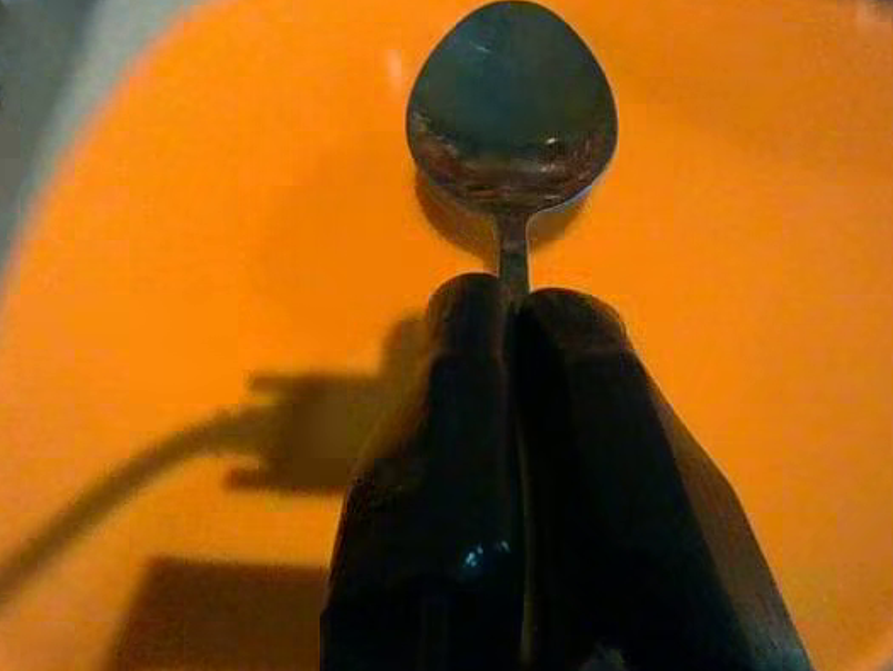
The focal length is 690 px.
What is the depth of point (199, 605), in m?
0.11
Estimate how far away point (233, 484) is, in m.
0.13
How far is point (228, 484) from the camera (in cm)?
12.6
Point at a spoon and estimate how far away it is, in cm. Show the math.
Position in the image: (511, 109)
Endpoints: (446, 191), (606, 79)
Apparent span = sqrt((606 - 446)^2 + (191 - 79)^2) = 195 px
Real span ≈ 3.9 cm
Depth = focal length * real span / apparent span = 690 * 3.9 / 195 = 13.8 cm
